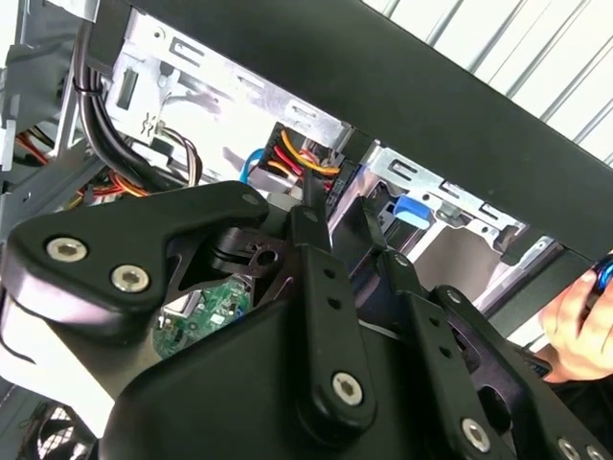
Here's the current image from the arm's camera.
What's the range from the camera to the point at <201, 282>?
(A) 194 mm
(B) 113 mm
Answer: (B)
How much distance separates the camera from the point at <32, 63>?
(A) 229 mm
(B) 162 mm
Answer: (A)
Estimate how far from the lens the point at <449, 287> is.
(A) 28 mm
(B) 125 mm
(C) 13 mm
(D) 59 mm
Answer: (B)
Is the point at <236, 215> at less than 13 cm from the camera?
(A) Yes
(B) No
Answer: (A)
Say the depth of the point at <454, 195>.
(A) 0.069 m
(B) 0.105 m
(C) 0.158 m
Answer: (C)
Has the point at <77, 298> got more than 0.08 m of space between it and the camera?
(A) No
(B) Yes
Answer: (A)
